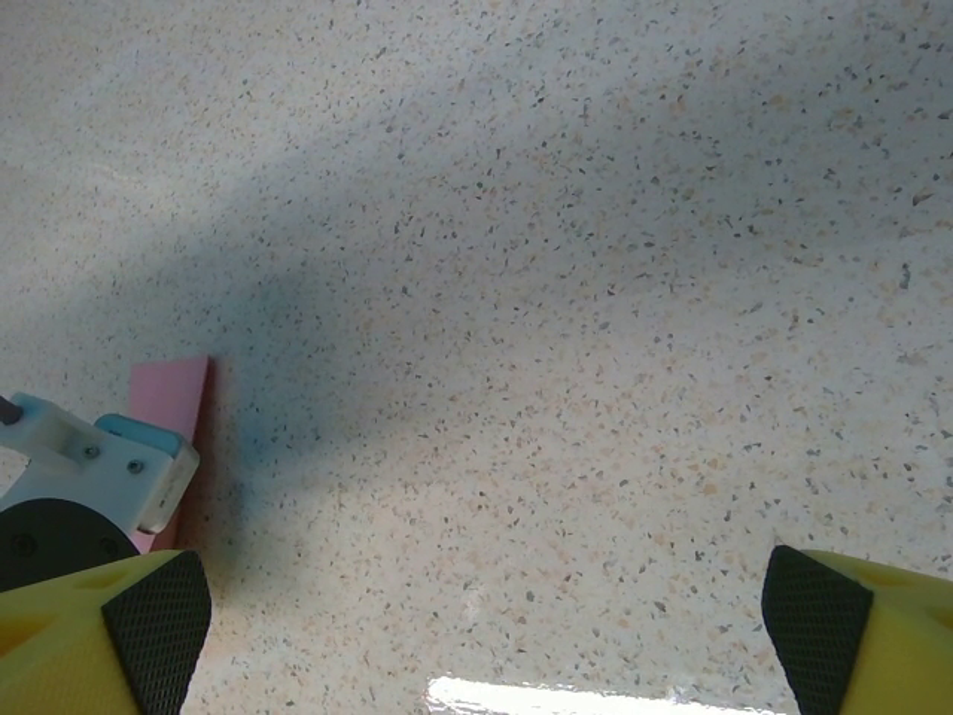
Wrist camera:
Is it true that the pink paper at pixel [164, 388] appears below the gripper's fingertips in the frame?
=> no
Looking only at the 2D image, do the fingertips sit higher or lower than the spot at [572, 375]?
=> lower
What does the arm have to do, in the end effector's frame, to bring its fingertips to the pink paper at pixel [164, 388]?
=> 20.0 cm to the left, 10.3 cm down, 25.1 cm forward
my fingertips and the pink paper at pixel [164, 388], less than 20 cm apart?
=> no
